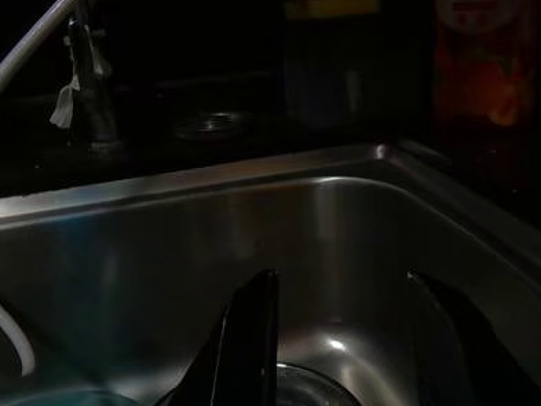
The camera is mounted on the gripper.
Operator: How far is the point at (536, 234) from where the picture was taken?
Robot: Somewhere near 33.5 cm.
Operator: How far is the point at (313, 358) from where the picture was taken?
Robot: Somewhere near 53.0 cm.
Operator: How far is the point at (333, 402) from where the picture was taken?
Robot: Somewhere near 42.9 cm.
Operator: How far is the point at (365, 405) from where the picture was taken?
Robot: Somewhere near 48.4 cm.
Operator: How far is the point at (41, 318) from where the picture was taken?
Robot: Somewhere near 51.2 cm.
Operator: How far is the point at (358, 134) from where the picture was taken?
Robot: Somewhere near 55.2 cm.
